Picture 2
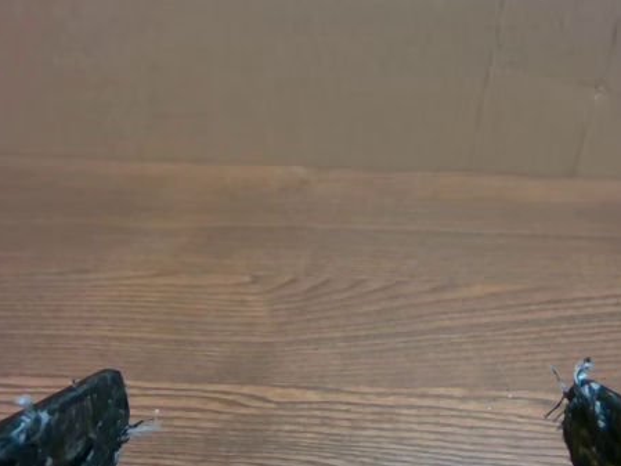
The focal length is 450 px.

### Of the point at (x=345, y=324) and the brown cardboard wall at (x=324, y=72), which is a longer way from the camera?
the brown cardboard wall at (x=324, y=72)

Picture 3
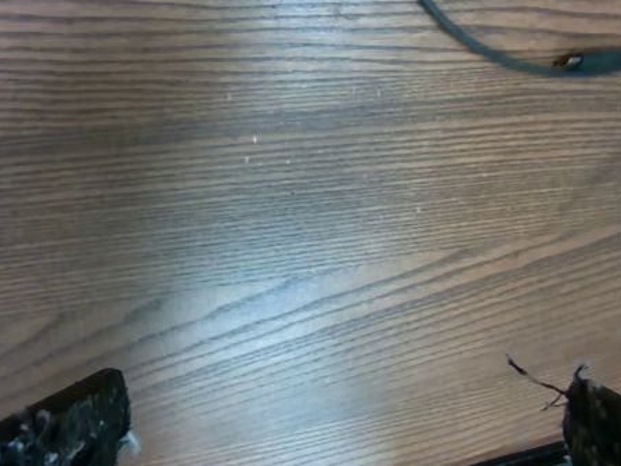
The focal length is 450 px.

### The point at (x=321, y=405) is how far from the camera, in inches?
11.8 in

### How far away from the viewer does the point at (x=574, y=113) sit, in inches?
9.5 in

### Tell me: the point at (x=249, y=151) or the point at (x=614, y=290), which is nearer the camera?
the point at (x=249, y=151)

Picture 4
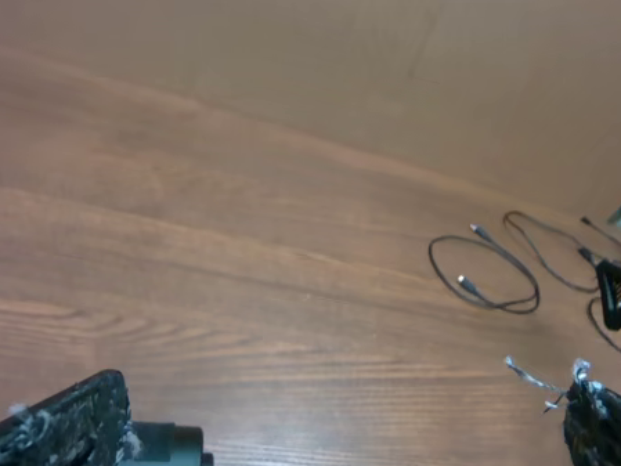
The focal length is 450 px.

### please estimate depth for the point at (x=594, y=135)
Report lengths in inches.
37.5 in

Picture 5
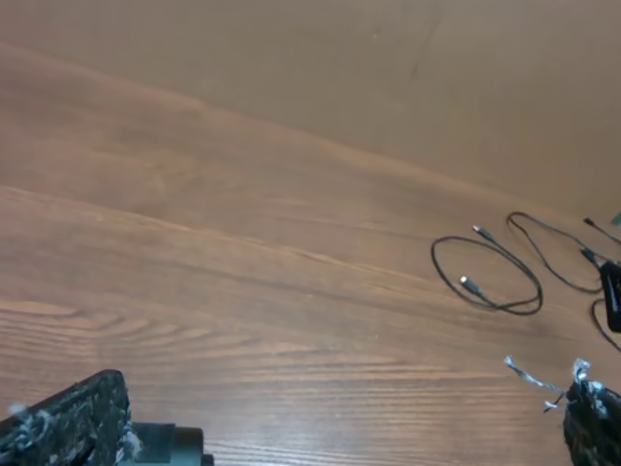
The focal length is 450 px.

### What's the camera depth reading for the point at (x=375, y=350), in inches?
21.4 in

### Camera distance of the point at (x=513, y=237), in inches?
34.3 in

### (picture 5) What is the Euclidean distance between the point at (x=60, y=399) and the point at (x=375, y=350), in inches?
19.5 in

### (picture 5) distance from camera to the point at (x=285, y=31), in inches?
32.2 in

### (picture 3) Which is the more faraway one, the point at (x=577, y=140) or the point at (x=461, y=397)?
the point at (x=461, y=397)

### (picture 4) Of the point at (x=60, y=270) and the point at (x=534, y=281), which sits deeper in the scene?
the point at (x=534, y=281)

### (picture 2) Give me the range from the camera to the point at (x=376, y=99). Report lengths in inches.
22.4 in

